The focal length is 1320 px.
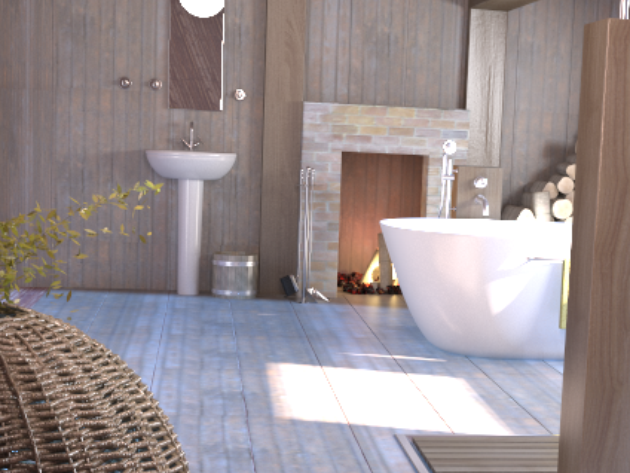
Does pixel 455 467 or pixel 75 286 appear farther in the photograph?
pixel 75 286

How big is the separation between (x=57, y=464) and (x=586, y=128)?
2.05m

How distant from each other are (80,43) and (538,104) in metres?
3.10

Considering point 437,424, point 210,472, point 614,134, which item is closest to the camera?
point 614,134

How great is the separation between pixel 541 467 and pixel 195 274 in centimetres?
464

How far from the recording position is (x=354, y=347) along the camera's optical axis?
694cm

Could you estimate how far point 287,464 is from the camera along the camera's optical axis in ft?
14.7

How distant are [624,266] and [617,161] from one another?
0.30 m

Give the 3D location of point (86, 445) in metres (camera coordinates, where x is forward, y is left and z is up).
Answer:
(2.38, 0.40, -0.37)

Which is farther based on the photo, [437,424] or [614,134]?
[437,424]

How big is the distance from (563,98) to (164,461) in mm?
7056

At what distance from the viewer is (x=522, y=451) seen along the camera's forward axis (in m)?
4.71

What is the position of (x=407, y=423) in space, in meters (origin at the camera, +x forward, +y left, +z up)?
(5.16, -0.37, -0.74)

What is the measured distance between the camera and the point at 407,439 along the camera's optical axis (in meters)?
4.88

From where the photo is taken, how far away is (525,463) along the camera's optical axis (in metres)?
4.53

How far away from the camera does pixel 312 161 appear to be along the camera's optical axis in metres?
8.85

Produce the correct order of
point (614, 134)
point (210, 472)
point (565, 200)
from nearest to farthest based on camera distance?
point (614, 134)
point (210, 472)
point (565, 200)

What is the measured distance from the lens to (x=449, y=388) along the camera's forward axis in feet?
19.3

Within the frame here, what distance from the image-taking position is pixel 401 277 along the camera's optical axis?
685 centimetres

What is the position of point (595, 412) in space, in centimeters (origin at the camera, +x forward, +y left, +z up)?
(370, -80, -50)

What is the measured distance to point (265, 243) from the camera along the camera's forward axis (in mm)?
8978

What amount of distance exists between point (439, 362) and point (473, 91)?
9.73 ft
